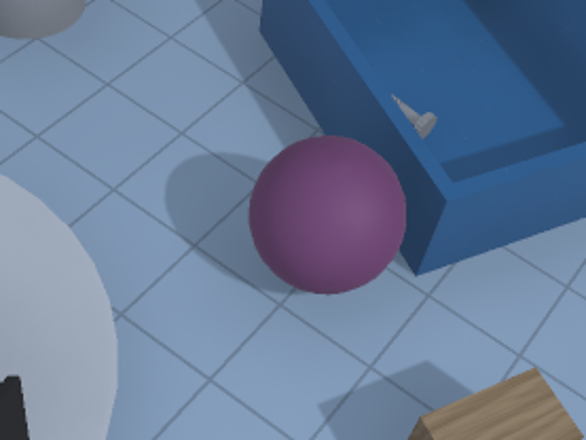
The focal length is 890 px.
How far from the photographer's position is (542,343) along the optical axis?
334 millimetres

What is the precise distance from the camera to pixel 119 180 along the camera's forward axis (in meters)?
0.358

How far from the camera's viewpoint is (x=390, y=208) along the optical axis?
11.96 inches

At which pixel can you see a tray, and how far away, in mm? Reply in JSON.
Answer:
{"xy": [483, 75], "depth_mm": 419}

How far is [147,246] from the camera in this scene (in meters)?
0.340

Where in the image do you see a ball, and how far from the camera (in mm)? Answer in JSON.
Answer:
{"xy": [326, 214], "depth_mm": 295}

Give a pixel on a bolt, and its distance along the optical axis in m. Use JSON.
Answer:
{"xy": [417, 119], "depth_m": 0.384}
